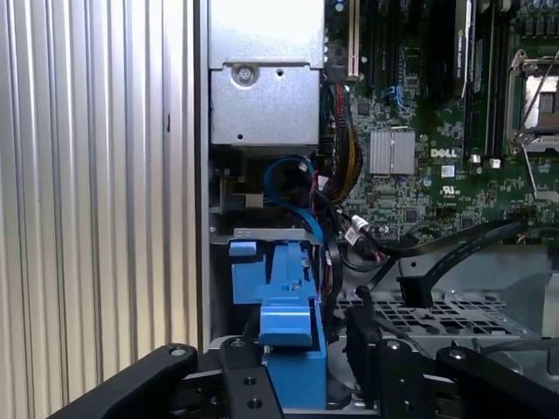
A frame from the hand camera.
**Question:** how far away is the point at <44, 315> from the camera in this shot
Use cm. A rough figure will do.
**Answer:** Roughly 38 centimetres

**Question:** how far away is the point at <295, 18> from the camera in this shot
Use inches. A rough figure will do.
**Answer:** Roughly 8 inches

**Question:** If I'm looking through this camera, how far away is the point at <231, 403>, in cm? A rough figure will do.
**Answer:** Roughly 8 centimetres

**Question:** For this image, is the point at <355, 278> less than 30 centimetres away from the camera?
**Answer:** No

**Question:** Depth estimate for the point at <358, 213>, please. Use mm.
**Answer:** Roughly 347 millimetres

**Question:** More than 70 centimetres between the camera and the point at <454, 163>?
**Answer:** No

